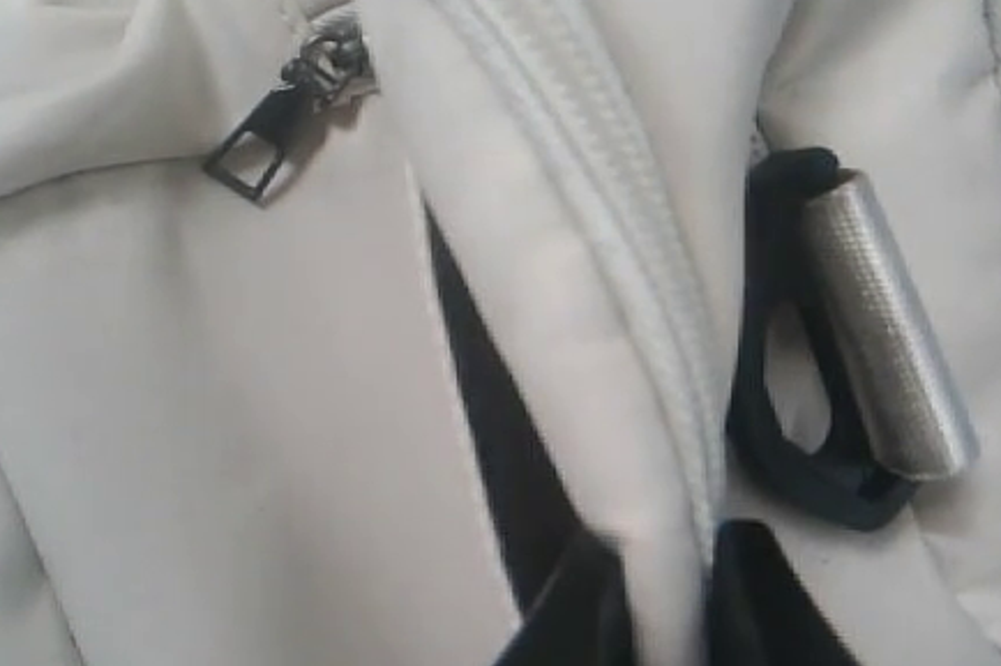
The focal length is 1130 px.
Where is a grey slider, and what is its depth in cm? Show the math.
Pixel: (921, 434)
Edges: (838, 184), (936, 479)
Apparent size = √((936 − 838)² + (479 − 184)²) = 311 px
Actual size ≈ 4.0 cm
Depth = focal length × actual size ÷ apparent size = 1130 × 4.0 ÷ 311 = 14.5 cm
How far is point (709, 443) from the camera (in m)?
0.11
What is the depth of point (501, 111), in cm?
11.0
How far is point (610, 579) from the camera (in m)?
0.10
